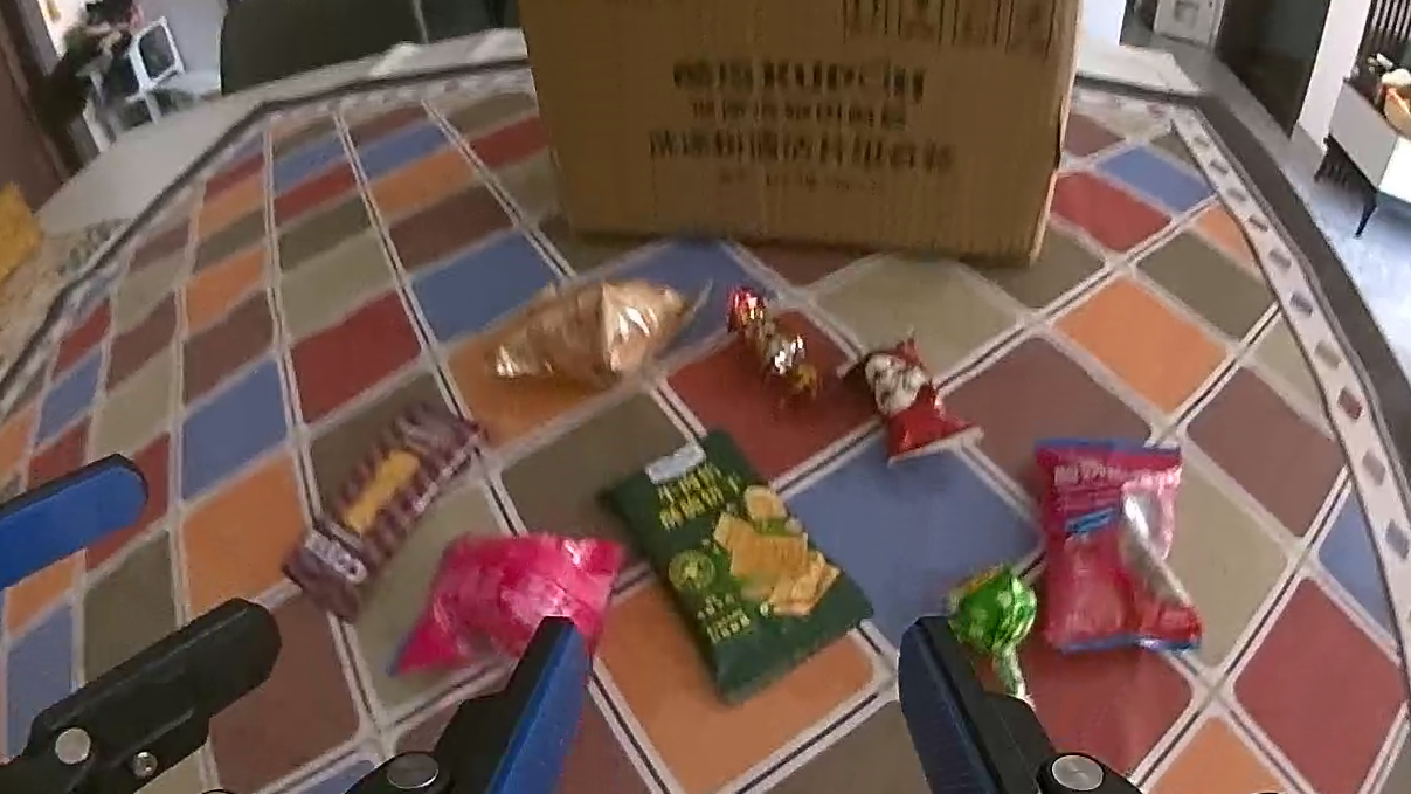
Query: In a frame centered on the red yogurt-hawthorn packet seen at (1113, 591) with image x pointing right, is the x coordinate of the green cracker packet seen at (742, 570) negative or positive?
Result: negative
Query: If some code reports x(the red yogurt-hawthorn packet seen at (1113, 591)) > x(the green cracker packet seen at (742, 570)) for this photo, which way across the image, left or right, does its x-axis run?
Result: right
Query: If an opening were sized for the red yogurt-hawthorn packet seen at (1113, 591) but the cardboard box seen at (748, 68) needed to pass through, would it be too narrow or too wide?
Result: too narrow
Query: If both were equally far from the lens, would the cardboard box seen at (748, 68) block less of the view behind it than the red yogurt-hawthorn packet seen at (1113, 591)?
Result: no
